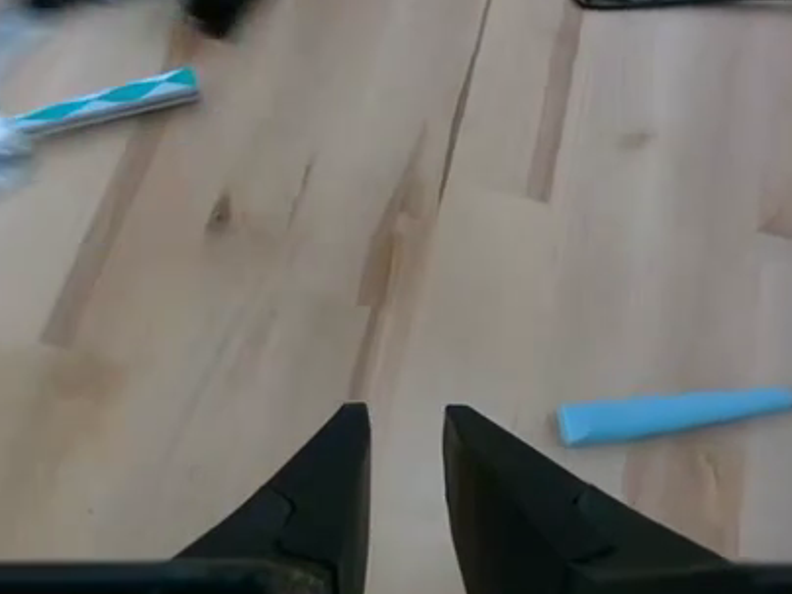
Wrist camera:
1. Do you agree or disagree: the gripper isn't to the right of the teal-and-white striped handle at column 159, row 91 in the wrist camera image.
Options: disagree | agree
disagree
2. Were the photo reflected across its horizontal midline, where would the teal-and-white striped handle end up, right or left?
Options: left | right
left
